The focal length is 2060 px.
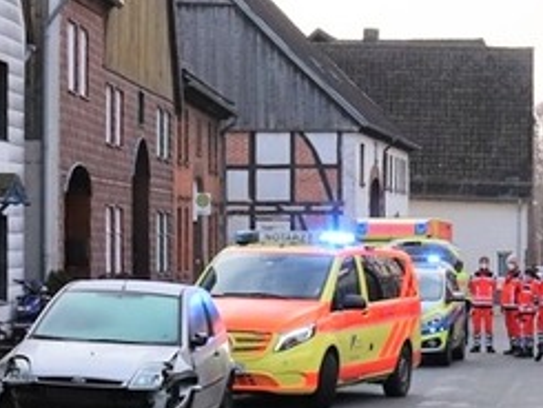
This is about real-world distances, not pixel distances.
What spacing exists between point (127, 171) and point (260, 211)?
87.3 ft

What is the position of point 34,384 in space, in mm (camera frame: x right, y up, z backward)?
(-2047, -1559, -17762)

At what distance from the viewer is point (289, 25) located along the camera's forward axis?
75319 millimetres

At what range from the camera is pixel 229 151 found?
66.9 m

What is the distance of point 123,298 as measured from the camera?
19460mm

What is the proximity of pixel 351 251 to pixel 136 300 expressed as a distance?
614 centimetres

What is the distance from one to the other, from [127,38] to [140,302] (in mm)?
21176

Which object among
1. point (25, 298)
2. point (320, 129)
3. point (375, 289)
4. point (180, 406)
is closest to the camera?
point (180, 406)

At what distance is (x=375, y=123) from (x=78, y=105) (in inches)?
1437

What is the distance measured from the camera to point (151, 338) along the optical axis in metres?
18.8

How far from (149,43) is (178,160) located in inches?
207

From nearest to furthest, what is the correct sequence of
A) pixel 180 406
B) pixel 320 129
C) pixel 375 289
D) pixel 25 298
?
pixel 180 406 → pixel 375 289 → pixel 25 298 → pixel 320 129

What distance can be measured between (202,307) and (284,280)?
442 centimetres

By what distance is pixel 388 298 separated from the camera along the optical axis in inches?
1021

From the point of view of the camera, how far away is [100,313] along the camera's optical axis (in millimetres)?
19179

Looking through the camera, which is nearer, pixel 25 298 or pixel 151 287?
pixel 151 287

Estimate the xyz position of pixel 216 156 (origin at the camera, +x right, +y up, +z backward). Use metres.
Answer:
(-1.47, 1.26, -54.41)

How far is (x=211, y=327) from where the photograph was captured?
65.1ft

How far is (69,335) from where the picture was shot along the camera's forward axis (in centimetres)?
1883

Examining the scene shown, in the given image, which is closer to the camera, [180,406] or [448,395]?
[180,406]

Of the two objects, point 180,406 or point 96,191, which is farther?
point 96,191

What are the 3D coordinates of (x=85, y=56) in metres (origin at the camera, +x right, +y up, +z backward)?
(-3.33, 2.63, -36.64)

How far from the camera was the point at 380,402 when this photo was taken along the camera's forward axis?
25.4 m
